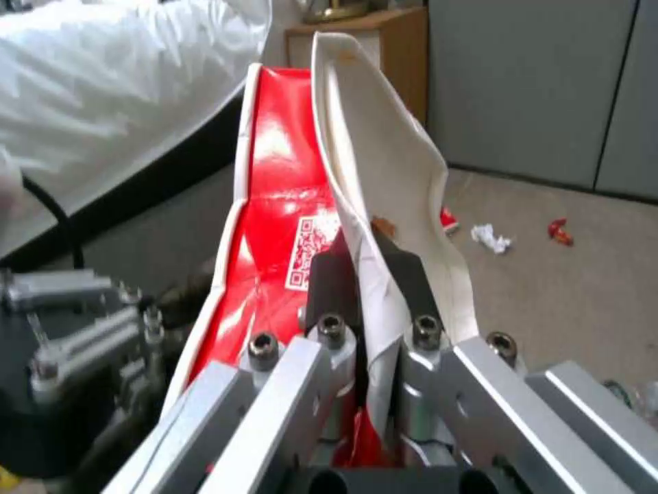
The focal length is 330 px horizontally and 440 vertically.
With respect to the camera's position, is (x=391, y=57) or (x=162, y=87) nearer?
(x=162, y=87)

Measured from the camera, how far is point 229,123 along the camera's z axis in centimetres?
109.2

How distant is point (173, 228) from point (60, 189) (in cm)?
27.9

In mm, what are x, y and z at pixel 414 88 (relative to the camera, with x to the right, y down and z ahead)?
(301, -418, 1182)

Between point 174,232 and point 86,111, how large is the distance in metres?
0.32

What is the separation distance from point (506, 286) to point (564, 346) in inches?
6.70

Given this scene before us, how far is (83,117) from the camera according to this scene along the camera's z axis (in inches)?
29.27

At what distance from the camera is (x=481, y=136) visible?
1.21 metres

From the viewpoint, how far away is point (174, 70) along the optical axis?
859 mm

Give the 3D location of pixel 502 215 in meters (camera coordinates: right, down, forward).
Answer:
(0.540, -0.073, 1.042)

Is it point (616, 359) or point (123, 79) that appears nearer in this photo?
point (616, 359)

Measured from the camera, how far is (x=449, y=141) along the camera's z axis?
129.3 centimetres

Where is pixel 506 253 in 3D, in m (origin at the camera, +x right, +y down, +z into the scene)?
(0.482, 0.015, 0.909)

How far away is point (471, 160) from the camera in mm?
1271

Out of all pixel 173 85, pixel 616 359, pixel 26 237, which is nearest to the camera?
pixel 616 359

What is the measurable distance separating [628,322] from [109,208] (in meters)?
1.23

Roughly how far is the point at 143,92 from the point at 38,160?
0.24 meters

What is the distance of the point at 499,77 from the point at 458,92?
14.1 centimetres

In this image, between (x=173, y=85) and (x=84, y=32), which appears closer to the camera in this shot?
(x=84, y=32)

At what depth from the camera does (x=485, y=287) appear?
827 mm

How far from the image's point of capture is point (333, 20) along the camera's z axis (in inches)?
44.16

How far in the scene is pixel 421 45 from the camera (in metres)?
1.16

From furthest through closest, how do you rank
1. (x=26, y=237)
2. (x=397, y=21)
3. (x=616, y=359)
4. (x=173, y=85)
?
(x=397, y=21), (x=173, y=85), (x=26, y=237), (x=616, y=359)
